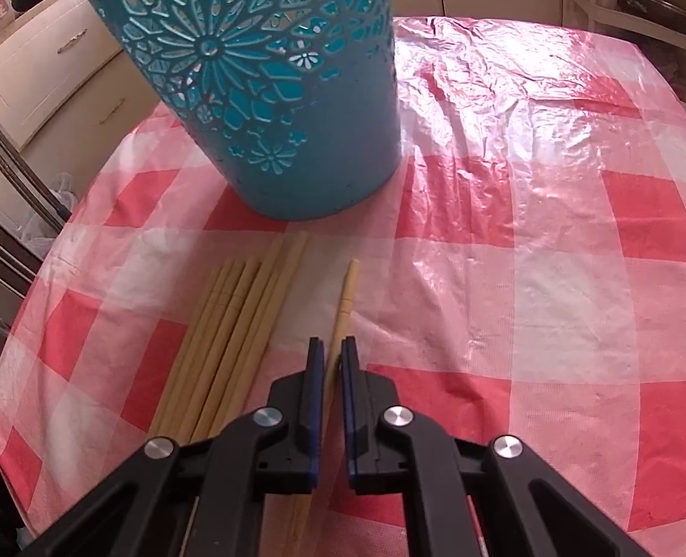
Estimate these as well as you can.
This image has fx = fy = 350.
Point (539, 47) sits 213mm from the camera.
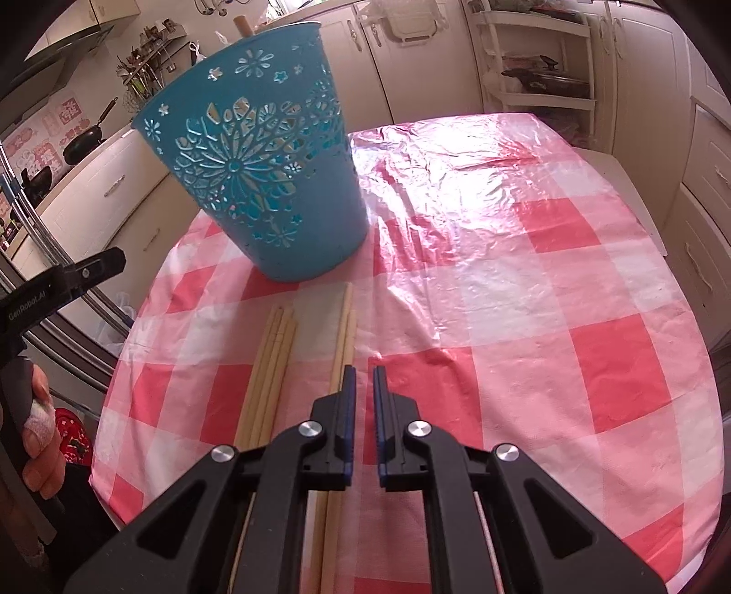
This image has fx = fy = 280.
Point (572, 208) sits 163mm from the camera.
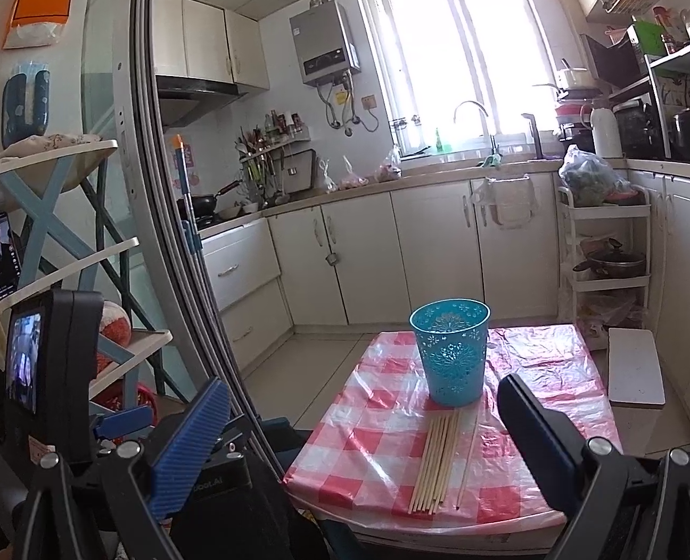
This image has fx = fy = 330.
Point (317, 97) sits 1939mm from the camera.
